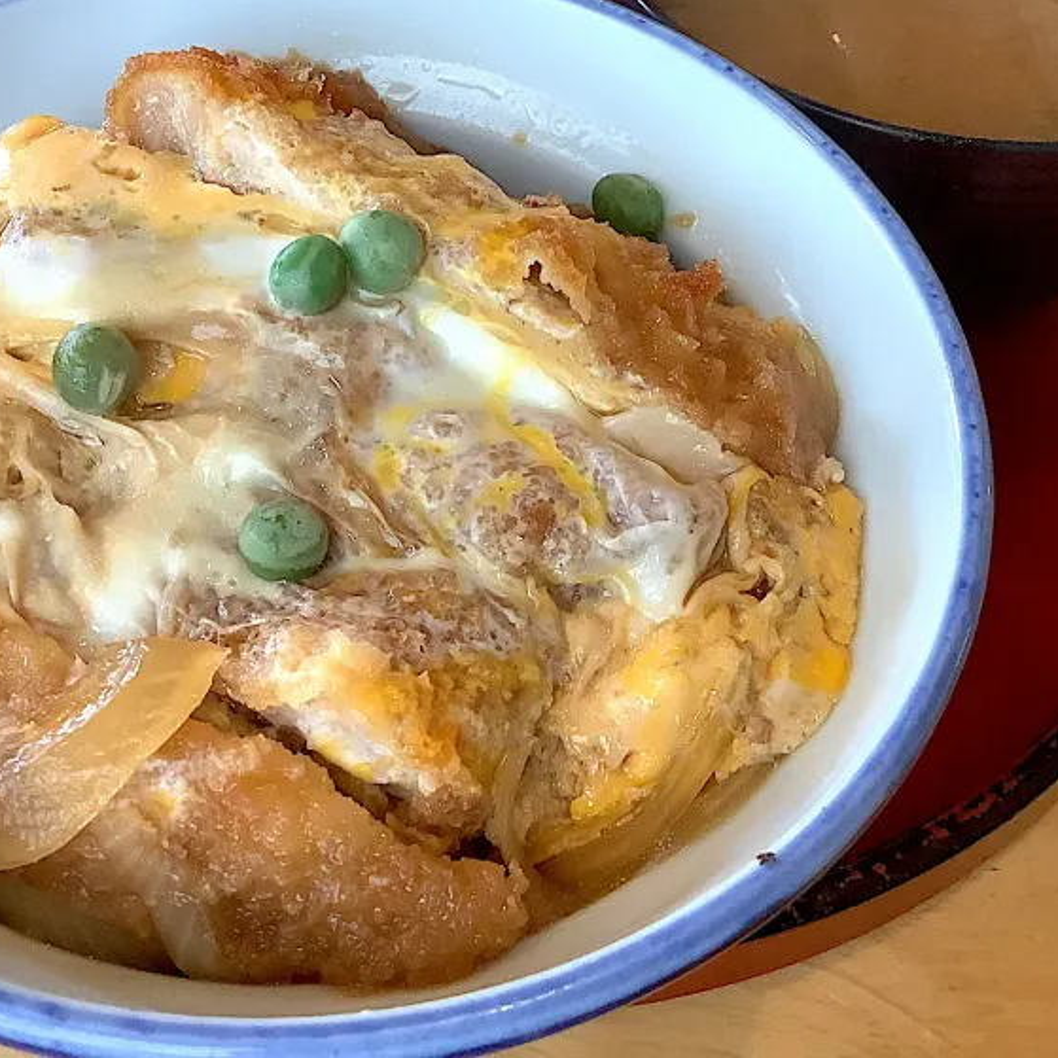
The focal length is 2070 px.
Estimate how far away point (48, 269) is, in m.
0.261
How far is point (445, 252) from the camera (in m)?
0.265
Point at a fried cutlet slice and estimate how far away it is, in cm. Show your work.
Location: (498, 254)
Opposite edges: (129, 61), (833, 430)
Size in the image = √((833 - 129)² + (430 - 61)²) = 795 px
Real size ≈ 10.3 cm
Distance = focal length · real size / size in the image = 2070 · 10.3 / 795 = 26.8 cm
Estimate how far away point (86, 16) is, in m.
0.289
